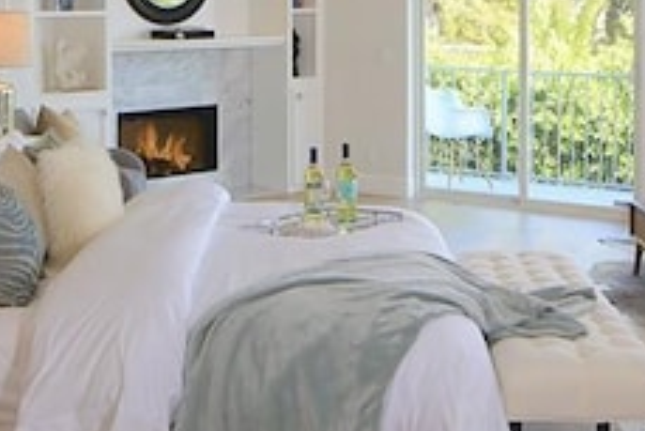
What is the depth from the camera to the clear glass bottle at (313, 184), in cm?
469.1
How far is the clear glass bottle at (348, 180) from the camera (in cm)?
473.8
